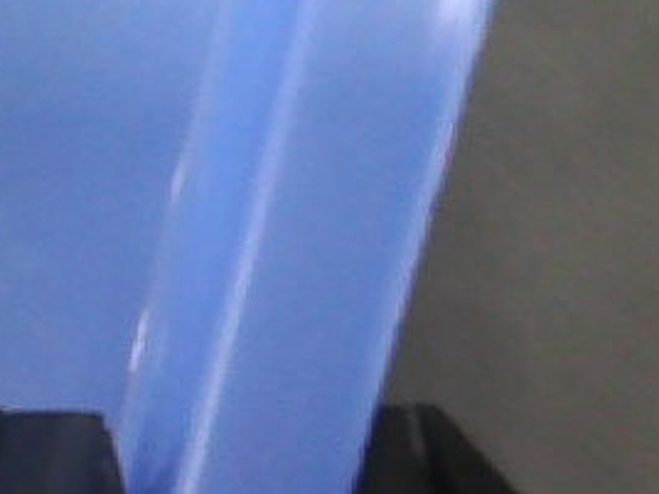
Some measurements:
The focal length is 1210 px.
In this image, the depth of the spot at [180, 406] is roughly 0.11 m.
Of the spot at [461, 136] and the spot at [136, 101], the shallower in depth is the spot at [136, 101].
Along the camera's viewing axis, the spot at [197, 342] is 0.11 m out.
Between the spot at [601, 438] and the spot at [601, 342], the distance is 0.02 m.
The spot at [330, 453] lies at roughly 0.10 m from the camera.
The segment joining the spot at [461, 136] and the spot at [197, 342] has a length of 0.11 m.
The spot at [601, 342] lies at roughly 0.28 m from the camera.
